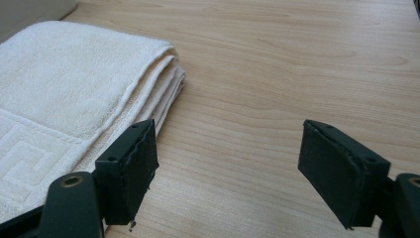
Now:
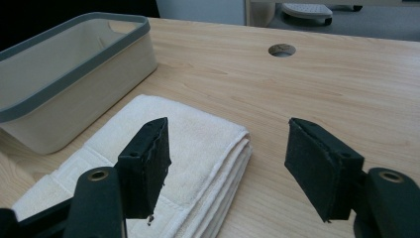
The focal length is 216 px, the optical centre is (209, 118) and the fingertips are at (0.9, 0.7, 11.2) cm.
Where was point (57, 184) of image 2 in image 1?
out of view
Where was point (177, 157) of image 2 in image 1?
[80, 83]
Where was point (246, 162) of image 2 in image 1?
[175, 87]
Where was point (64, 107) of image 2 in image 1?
out of view
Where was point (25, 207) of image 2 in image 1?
out of view
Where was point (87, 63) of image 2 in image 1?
out of view
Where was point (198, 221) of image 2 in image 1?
[104, 152]
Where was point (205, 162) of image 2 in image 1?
[116, 85]
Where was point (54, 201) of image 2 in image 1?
out of view
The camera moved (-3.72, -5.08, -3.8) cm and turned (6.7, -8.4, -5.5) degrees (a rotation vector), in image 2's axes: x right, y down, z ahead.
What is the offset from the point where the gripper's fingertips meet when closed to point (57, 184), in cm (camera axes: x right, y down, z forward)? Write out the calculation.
Same point in image 1: out of view, so can't triangulate
Depth ~ 20.5 cm
Right of the camera ~ -14.6 cm
Down from the camera ~ 6.4 cm
From the fingertips = (right, down, depth) - fingertips = (-14.6, 6.4, 20.5) - (0.9, 0.7, 11.2) = (-15.5, 5.7, 9.3) cm
Between the fingers? no
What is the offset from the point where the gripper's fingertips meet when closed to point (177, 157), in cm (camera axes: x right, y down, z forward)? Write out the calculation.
Same point in image 1: (80, 83)
Lens distortion: small
With the camera's turn undone = (80, 83) rotated by (-6.7, 8.4, 5.5) degrees = (124, 100)
Parallax in y = 100 - 157 = -57 px
Pixels from centre = 100 - 118 = -18 px
Depth = (focal length * move down - pixels from centre * move ahead) / parallax = (216 * (-5.08) - (-18) * (-3.8)) / (-57) = (-1097.28 - 68.4) / (-57) = -1165.68 / (-57) = 20.5 cm
Right of the camera = (x - centre x) * depth / focal length = (177 - 209) * 20.5 / 216 = -3.0 cm
Down from the camera = (y - centre y) * depth / focal length = (157 - 118) * 20.5 / 216 = 3.7 cm
From the fingertips = (right, down, depth) - fingertips = (-3.0, 3.7, 20.5) - (0.9, 0.7, 11.2) = (-3.9, 3.0, 9.3) cm
Between the fingers? no
